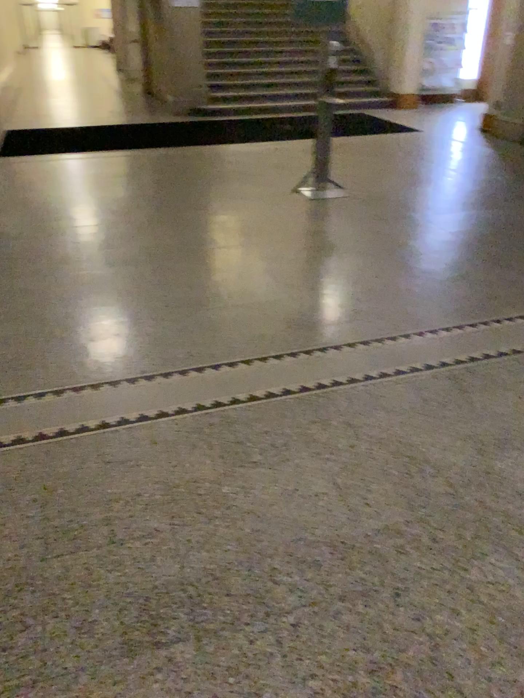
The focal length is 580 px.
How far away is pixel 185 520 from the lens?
195 centimetres

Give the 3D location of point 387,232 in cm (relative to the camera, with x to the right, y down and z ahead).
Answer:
(99, -86, 452)

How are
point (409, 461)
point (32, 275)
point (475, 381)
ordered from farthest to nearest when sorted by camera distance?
point (32, 275) > point (475, 381) > point (409, 461)

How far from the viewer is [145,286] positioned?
12.0 feet

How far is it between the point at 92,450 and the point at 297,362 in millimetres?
1084

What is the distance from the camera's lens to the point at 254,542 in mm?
1863

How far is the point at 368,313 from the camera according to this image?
3.34 meters

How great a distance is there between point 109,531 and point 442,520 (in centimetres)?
111

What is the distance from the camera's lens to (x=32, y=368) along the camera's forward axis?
9.10 ft

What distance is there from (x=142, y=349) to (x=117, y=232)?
1926mm

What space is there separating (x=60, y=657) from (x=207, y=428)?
1037mm

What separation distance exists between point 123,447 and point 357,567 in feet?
3.34

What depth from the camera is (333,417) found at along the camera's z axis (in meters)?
2.46

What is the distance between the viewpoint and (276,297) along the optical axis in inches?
139

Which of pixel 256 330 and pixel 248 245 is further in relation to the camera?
pixel 248 245

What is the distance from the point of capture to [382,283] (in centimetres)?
370

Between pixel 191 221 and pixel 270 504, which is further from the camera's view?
pixel 191 221

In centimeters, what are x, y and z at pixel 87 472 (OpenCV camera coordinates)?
(-65, 49, 215)

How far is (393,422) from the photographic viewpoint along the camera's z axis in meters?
2.42

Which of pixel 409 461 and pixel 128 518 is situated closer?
pixel 128 518

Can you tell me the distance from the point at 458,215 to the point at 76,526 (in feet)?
13.3

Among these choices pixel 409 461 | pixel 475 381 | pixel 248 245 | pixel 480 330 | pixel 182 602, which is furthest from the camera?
pixel 248 245

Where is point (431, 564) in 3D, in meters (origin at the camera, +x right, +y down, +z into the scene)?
(0.53, 0.69, 1.79)
